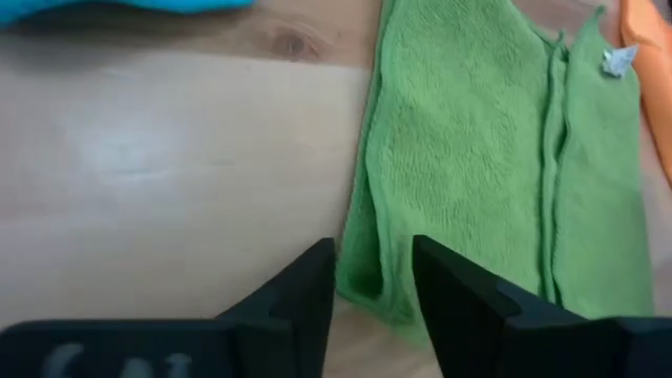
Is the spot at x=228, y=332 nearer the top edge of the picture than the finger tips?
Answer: No.
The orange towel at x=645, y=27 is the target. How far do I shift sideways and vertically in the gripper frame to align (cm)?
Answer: The sideways and vertical offset from the gripper's axis to the orange towel at x=645, y=27 is 26.3 cm to the right and 9.1 cm up.
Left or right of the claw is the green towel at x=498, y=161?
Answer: My answer: right.
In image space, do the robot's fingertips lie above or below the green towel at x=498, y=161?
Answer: In the camera image, the robot's fingertips are below the green towel at x=498, y=161.
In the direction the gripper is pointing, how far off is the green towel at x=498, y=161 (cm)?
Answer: Approximately 6.7 cm.
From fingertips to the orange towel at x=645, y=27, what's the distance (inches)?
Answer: The fingertips are 14.5 in from the orange towel at x=645, y=27.
